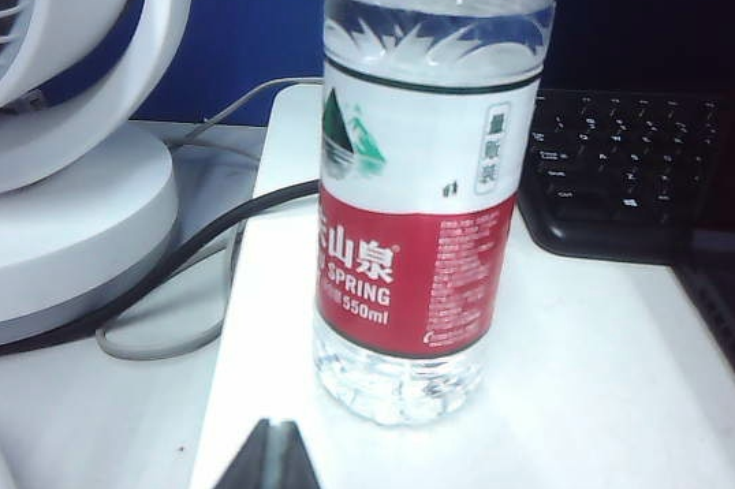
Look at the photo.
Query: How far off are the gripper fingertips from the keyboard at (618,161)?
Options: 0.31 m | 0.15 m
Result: 0.31 m
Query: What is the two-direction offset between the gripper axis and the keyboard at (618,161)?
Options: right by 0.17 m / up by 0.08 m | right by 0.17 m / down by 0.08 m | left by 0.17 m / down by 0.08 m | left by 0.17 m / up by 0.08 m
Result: right by 0.17 m / down by 0.08 m
